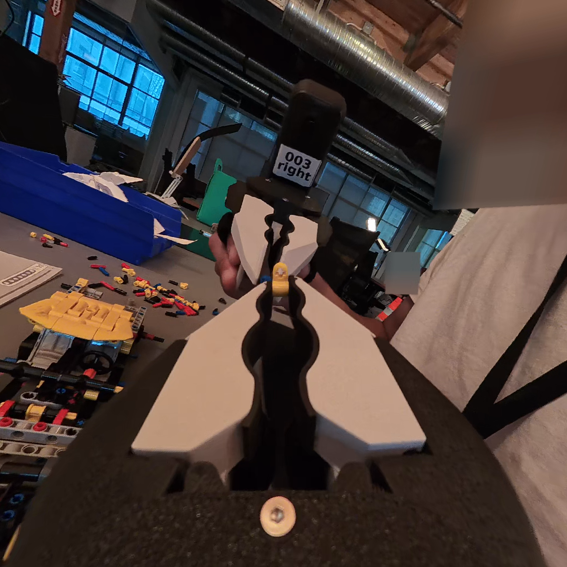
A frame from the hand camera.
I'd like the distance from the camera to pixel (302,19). The camera is 315.5 centimetres from pixel (302,19).
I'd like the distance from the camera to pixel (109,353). The camera is 24.5 centimetres from pixel (109,353).
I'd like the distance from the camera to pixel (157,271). The camera is 57.2 centimetres from pixel (157,271).
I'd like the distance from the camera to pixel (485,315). The camera is 27.6 centimetres from pixel (485,315).
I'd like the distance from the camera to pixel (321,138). The camera is 25.8 centimetres from pixel (321,138).
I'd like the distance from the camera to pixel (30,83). The camera is 124.8 centimetres from pixel (30,83).
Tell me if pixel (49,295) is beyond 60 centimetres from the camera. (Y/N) N.
